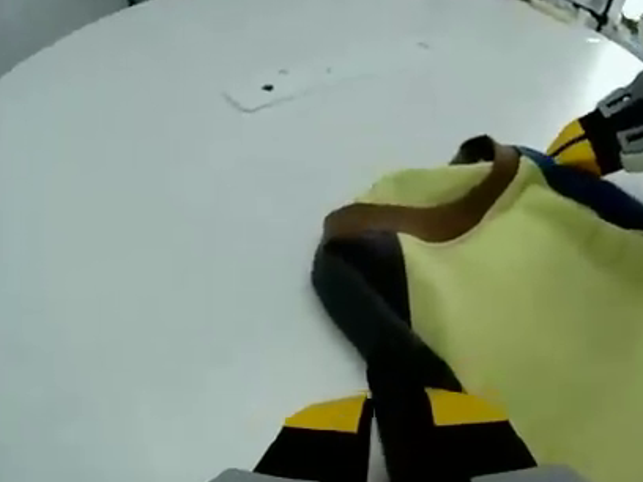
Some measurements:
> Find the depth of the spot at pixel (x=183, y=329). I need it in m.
roughly 0.141 metres
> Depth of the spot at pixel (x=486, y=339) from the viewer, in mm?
roughly 128 millimetres
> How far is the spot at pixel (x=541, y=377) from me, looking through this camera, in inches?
roughly 4.7 inches
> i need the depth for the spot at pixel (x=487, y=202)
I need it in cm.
roughly 16.9 centimetres
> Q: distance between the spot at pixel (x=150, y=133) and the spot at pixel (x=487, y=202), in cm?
roughly 24.1 centimetres
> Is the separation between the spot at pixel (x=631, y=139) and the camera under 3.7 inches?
nope
